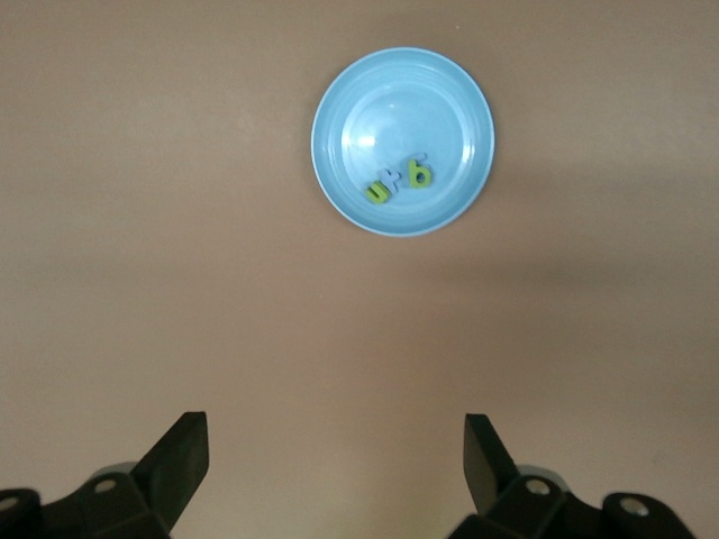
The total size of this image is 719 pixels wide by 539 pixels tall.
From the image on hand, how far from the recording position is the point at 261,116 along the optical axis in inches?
19.81

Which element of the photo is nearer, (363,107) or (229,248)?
(363,107)

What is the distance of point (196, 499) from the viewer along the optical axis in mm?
657

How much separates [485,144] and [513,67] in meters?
0.089

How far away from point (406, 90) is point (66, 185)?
434 millimetres

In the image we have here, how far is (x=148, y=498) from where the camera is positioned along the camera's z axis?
112 millimetres

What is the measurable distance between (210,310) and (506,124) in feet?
1.408

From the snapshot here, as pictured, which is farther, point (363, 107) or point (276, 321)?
point (276, 321)

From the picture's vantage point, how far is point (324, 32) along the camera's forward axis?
1.561ft

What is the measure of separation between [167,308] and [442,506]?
1.566 feet

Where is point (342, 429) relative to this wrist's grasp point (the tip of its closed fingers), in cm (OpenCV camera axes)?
(-1.9, 15.4, 44.1)

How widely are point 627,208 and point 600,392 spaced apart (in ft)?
0.783

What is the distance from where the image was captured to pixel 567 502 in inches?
3.98

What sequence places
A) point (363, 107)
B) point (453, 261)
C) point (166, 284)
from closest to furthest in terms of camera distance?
1. point (363, 107)
2. point (453, 261)
3. point (166, 284)

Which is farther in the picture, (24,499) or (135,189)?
(135,189)

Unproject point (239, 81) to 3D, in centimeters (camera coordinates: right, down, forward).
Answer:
(-14.1, -22.1, 49.5)

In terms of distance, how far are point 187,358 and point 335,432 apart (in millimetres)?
229

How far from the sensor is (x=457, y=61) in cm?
47.3

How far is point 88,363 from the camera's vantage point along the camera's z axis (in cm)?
60.7

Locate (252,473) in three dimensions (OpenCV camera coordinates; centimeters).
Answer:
(-16.3, 29.3, 63.7)

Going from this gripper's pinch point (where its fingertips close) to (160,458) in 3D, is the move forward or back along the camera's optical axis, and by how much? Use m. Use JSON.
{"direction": "back", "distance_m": 0.046}

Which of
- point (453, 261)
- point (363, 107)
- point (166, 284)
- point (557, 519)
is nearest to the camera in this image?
point (557, 519)

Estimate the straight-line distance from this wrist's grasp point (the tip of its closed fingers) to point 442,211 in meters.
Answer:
0.377

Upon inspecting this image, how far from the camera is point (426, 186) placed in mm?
506

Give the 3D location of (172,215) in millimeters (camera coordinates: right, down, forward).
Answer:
(-238, -74, 542)

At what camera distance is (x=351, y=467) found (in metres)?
0.621

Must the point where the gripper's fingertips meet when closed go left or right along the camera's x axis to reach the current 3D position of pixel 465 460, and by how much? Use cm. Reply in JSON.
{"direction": "right", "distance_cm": 4.5}
